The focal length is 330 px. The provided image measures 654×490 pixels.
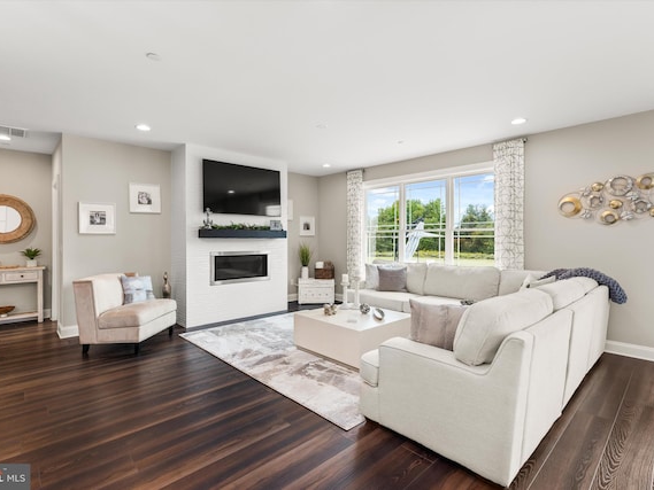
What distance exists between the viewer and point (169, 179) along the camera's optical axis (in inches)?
207

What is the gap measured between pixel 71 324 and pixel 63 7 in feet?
12.9

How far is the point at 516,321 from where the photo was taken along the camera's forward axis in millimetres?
1875

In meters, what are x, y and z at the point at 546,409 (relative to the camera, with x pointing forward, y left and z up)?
(2.09, -1.36, -1.02)

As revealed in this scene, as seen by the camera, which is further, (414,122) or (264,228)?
(264,228)

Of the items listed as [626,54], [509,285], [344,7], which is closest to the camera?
[344,7]

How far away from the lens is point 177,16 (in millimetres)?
2075

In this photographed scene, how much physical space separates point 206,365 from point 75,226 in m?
2.81

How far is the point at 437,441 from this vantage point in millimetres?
1960

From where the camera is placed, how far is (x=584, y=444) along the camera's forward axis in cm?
218

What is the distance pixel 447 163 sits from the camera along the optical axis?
5402 millimetres

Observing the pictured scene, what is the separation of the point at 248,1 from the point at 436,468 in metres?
2.93

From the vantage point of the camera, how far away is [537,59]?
2.63 m

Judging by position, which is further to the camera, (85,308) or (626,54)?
(85,308)

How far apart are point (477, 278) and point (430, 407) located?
303 centimetres

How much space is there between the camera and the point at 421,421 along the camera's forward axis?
202 cm

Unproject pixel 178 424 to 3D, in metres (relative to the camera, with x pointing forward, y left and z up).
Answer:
(2.34, 1.06, -1.28)

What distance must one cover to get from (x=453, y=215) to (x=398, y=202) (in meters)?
1.12

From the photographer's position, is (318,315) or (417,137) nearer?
(318,315)

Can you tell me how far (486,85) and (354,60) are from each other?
1324mm

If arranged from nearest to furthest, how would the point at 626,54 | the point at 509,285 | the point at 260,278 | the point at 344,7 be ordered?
the point at 344,7, the point at 626,54, the point at 509,285, the point at 260,278

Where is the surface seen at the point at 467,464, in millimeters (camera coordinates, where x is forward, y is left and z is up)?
(1836, -766, -1203)

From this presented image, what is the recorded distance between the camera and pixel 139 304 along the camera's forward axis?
4.07 m
